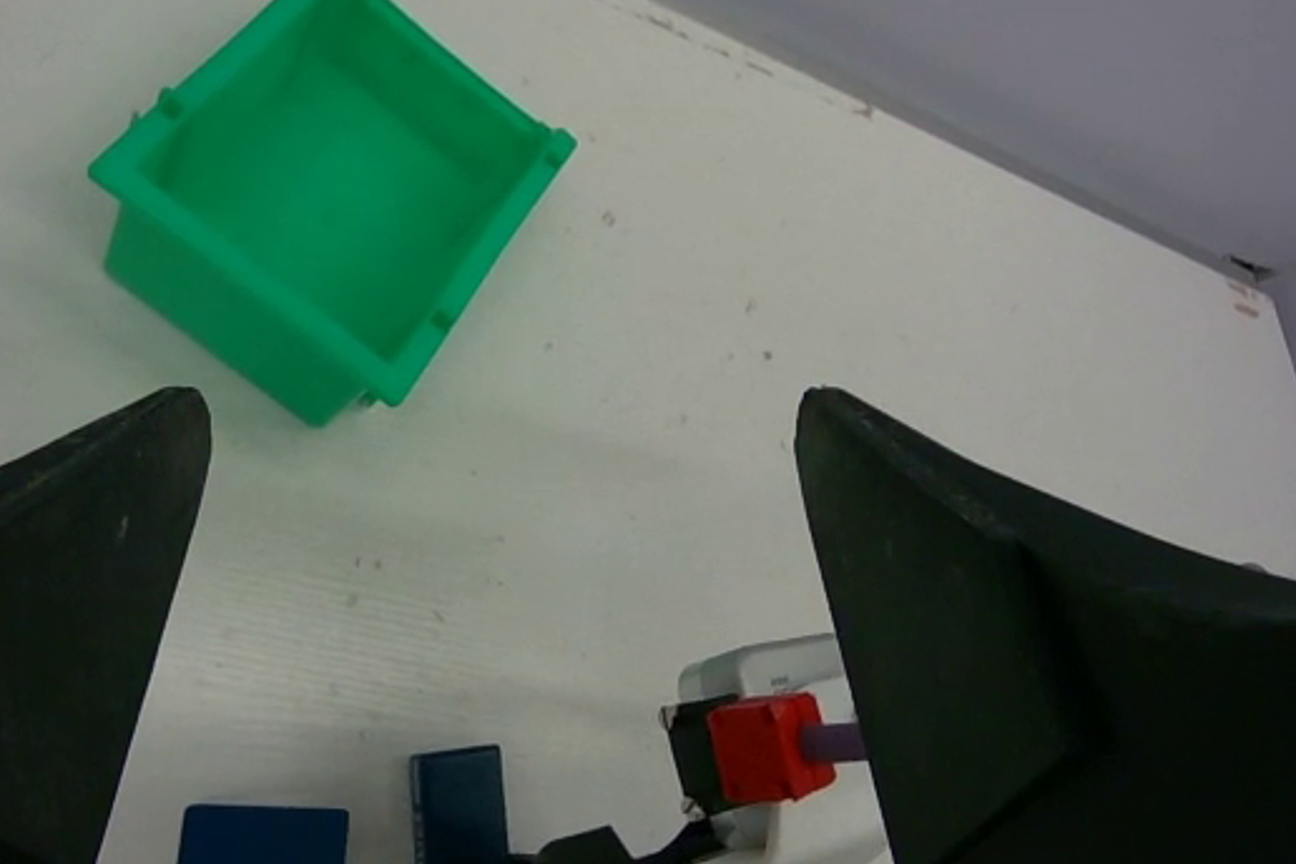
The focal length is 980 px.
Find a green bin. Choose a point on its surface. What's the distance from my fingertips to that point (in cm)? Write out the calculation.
Where the fingertips would meet: pixel (492, 458), depth ≈ 14.8 cm
Green bin: pixel (232, 317), depth ≈ 34.2 cm
Ahead = object depth - fingertip depth = 34.2 - 14.8 = 19.4 cm
Right of the fingertips ≈ -10.2 cm
Down from the fingertips ≈ -1.7 cm
Straight-line distance = sqrt(ahead^2 + right^2 + down^2) = sqrt(19.4^2 + (-10.2)^2 + (-1.7)^2) = 22.0 cm
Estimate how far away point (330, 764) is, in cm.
33.5
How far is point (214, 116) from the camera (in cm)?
35.3
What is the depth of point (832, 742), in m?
0.23
